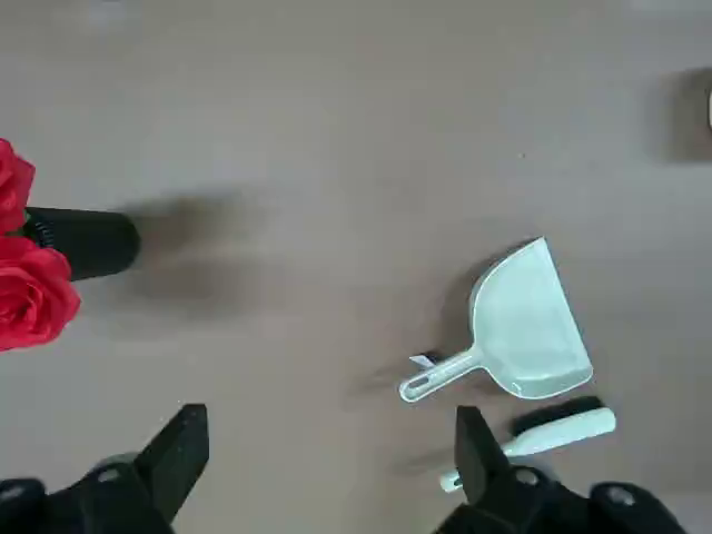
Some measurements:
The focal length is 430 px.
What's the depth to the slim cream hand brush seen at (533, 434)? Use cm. 63.9
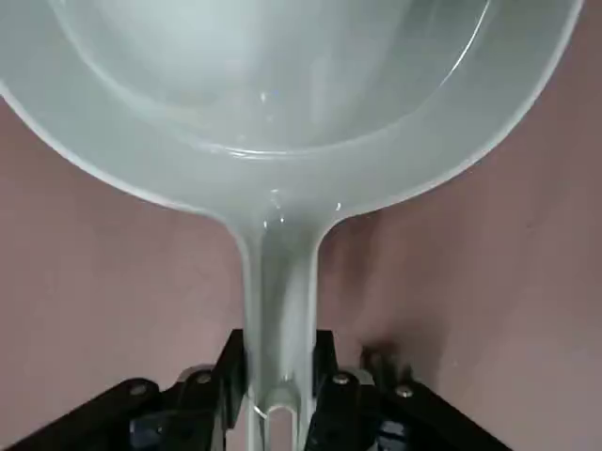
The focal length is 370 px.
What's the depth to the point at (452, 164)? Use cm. 13.6
